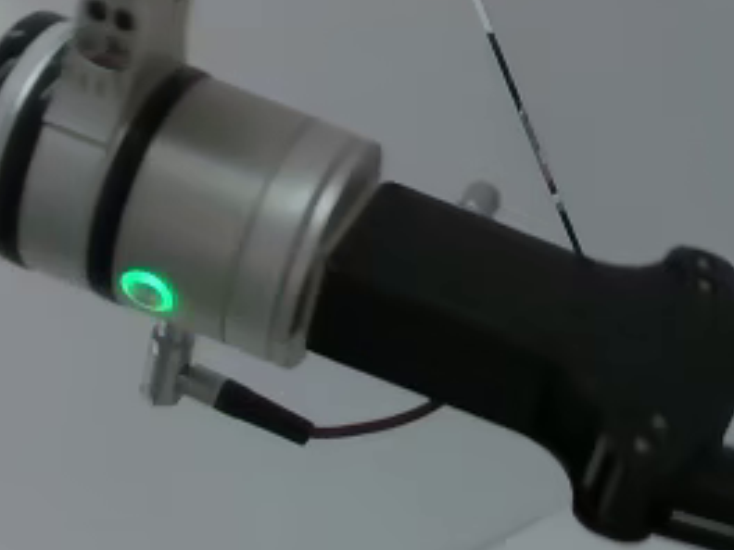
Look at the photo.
The spot at (x=426, y=12) has a depth from the camera of 97.6 centimetres.
The estimated depth of the spot at (x=365, y=26) from the camera is 96.3 centimetres.
Looking at the spot at (x=248, y=193) and the spot at (x=173, y=481), the camera sits closer to the spot at (x=248, y=193).
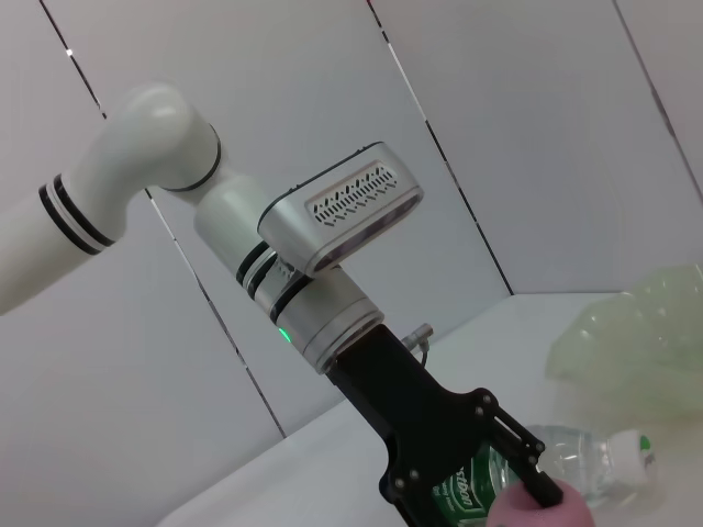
The spot at (x=6, y=100) has a depth from the camera of 79.7 centimetres.
The estimated depth of the spot at (x=323, y=59) from the camera is 92.1 centimetres.
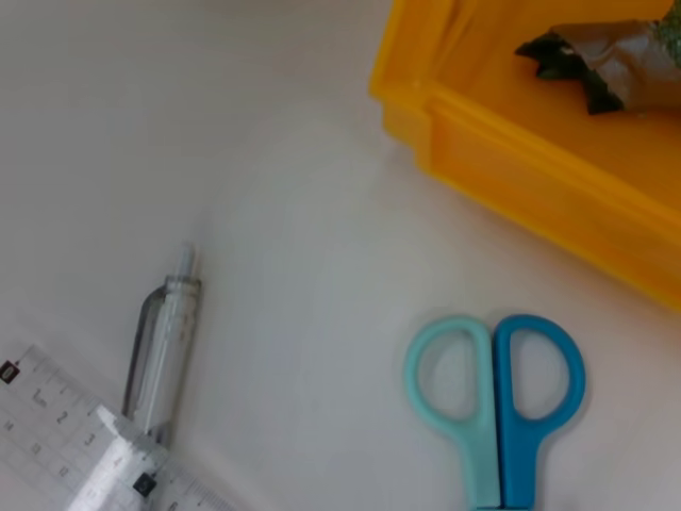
The spot at (x=220, y=462) has a depth from the camera of 19.1 centimetres.
The estimated depth of the spot at (x=466, y=326) from the camera is 19.5 centimetres.
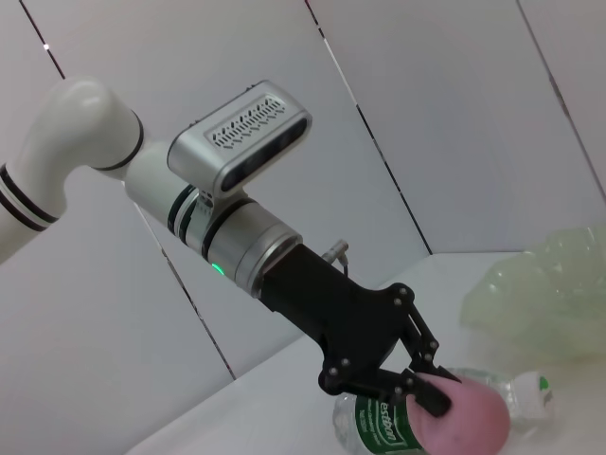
The spot at (x=13, y=409) has a depth from the camera of 80.7 centimetres.
The estimated depth of the spot at (x=64, y=323) from the camera is 83.0 centimetres.
